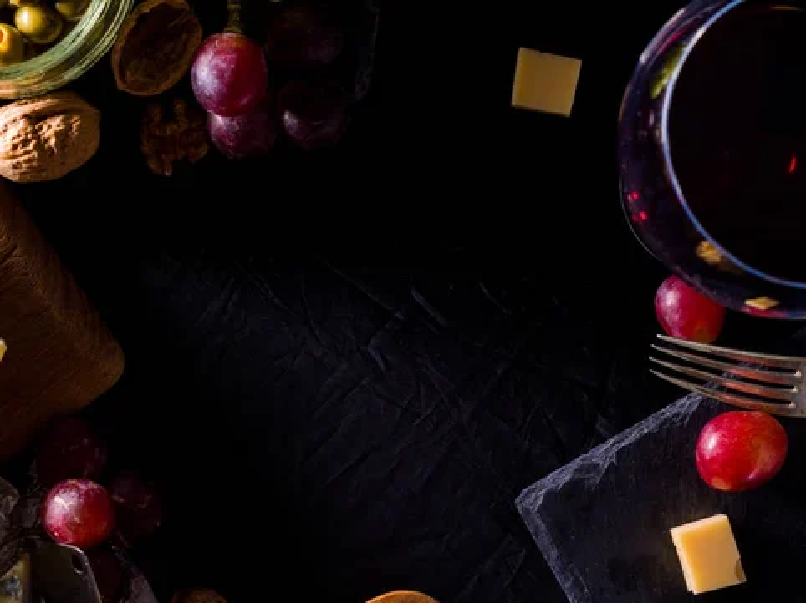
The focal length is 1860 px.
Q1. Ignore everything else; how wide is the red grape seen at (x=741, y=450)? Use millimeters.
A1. Around 25 millimeters

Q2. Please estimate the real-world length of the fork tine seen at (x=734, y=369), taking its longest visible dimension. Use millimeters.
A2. Around 47 millimeters

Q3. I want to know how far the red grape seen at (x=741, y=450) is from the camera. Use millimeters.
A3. Around 584 millimeters

